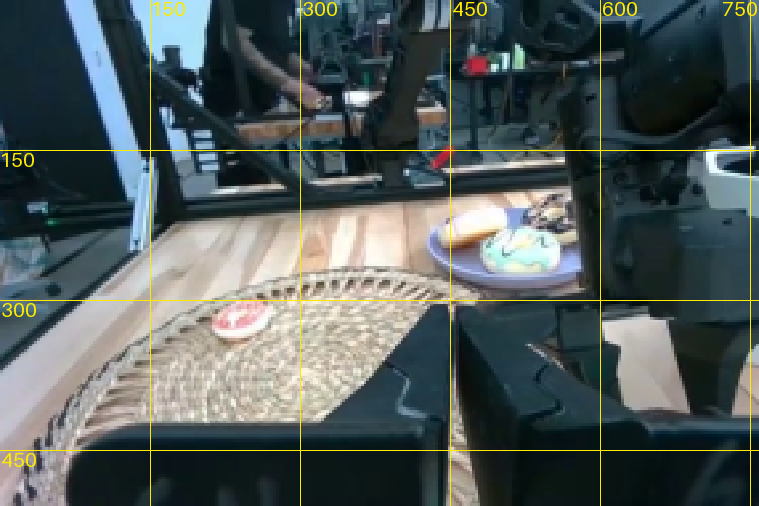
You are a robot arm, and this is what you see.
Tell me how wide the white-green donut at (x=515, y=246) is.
About 82 mm
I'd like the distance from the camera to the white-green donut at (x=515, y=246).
About 473 mm
